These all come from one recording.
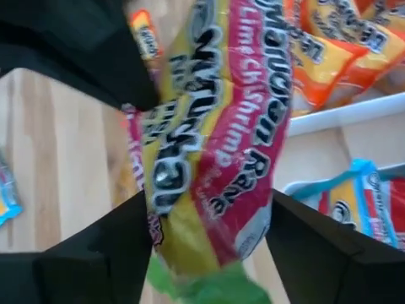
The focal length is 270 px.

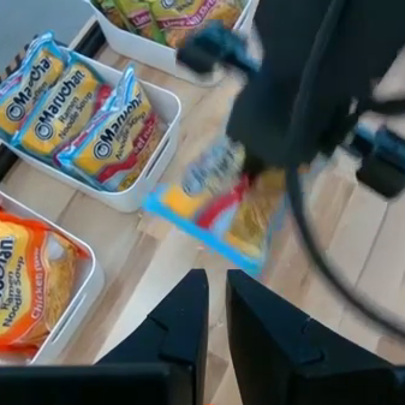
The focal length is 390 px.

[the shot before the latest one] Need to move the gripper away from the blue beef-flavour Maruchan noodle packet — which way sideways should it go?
Left
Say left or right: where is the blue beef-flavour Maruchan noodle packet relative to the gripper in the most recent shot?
Left
